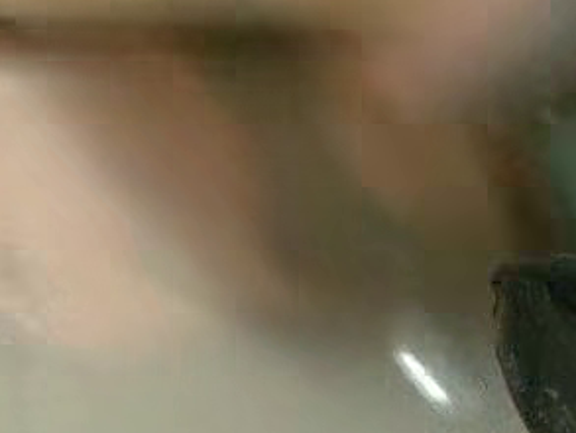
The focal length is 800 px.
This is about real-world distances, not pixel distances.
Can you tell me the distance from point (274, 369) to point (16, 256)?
0.287 meters

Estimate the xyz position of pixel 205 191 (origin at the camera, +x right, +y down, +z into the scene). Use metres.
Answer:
(-0.091, -0.027, 0.860)

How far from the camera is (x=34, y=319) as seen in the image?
2.474 ft

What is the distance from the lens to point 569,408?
8.7cm

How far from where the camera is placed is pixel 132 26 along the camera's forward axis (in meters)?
0.900

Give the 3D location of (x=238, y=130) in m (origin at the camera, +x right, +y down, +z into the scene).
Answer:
(-0.057, -0.097, 0.903)

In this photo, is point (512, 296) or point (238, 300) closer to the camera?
point (512, 296)

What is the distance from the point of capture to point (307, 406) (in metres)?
0.835

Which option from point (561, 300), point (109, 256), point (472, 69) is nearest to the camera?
point (561, 300)

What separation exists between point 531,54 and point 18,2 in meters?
0.603

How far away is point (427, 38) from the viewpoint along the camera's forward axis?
3.189ft

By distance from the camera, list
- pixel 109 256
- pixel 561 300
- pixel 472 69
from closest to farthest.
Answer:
pixel 561 300 < pixel 109 256 < pixel 472 69

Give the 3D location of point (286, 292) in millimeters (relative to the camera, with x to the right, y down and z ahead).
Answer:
(-4, 81, 859)

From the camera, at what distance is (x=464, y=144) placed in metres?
1.019

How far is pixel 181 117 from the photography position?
0.881 metres

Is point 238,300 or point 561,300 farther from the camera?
point 238,300

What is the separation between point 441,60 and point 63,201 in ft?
1.604

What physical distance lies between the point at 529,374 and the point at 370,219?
0.833 metres

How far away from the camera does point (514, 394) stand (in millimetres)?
105

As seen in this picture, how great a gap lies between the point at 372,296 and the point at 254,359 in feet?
0.511

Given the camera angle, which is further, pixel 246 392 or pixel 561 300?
pixel 246 392

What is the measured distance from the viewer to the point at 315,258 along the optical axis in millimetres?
884

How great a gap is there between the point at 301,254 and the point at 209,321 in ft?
0.428
